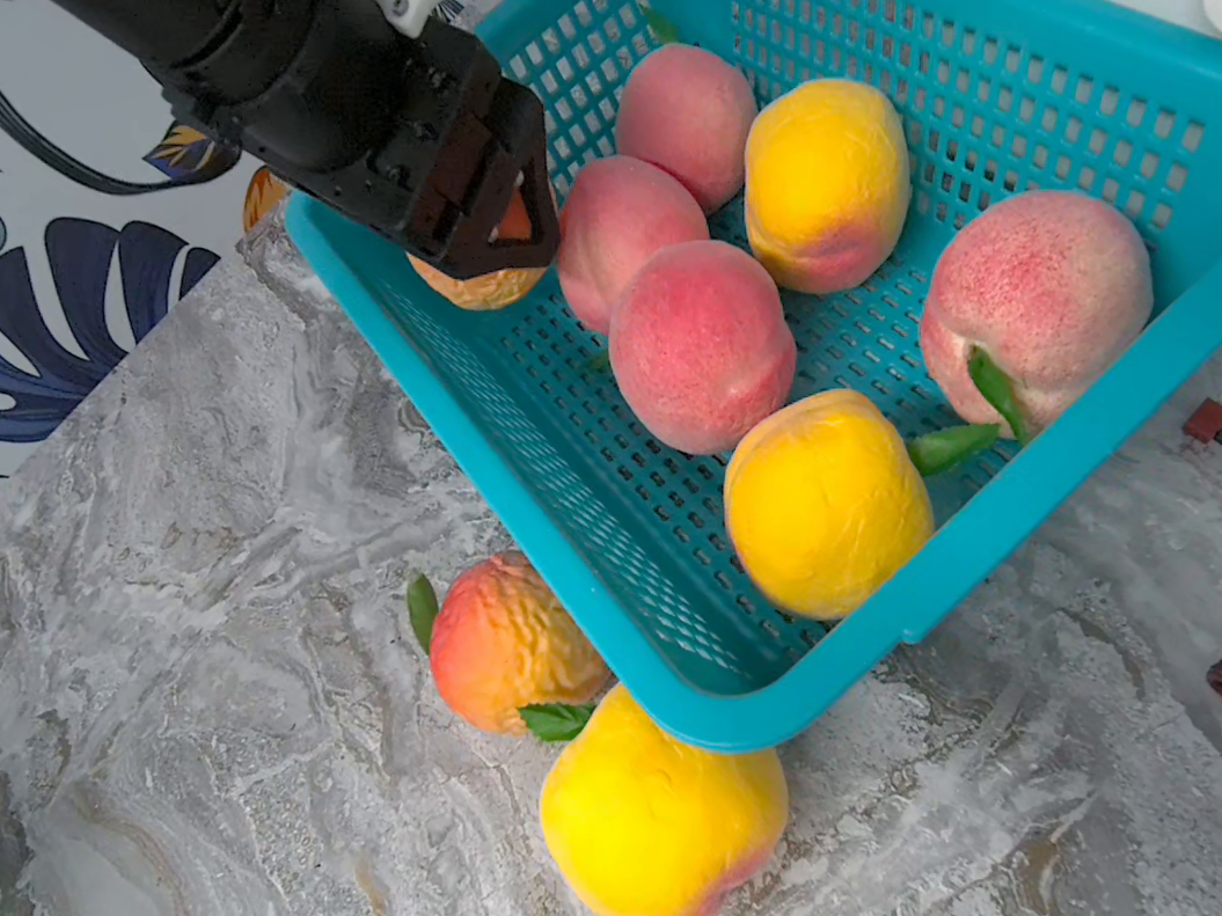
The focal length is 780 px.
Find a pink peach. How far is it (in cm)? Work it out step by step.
Position in the image: (699, 328)
Edge pixels: (631, 404), (773, 284)
Apparent size = sqrt((773 - 631)**2 + (404 - 284)**2) = 186 px
Actual size ~ 7.1 cm
Distance from the camera = focal length * actual size / apparent size = 780 * 7.1 / 186 = 29.8 cm
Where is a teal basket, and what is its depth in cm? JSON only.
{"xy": [1046, 90], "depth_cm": 28.7}
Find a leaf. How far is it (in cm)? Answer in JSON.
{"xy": [551, 723], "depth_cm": 27.3}
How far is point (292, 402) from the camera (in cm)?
47.1
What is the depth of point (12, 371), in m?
0.547
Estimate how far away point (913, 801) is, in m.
0.280
